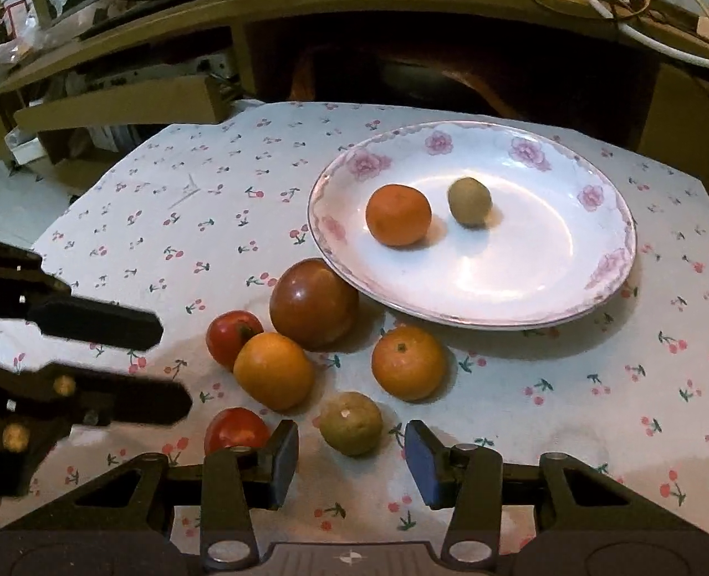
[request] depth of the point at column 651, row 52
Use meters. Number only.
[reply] 0.233
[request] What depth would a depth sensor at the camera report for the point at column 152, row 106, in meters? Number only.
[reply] 0.438
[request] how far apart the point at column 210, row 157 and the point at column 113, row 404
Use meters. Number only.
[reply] 0.298
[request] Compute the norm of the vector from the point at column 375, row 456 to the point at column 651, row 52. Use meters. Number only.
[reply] 0.368
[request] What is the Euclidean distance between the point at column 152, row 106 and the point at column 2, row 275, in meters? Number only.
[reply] 0.411
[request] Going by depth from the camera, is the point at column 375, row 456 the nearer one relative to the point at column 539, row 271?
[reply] yes
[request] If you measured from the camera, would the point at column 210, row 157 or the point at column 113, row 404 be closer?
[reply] point at column 113, row 404
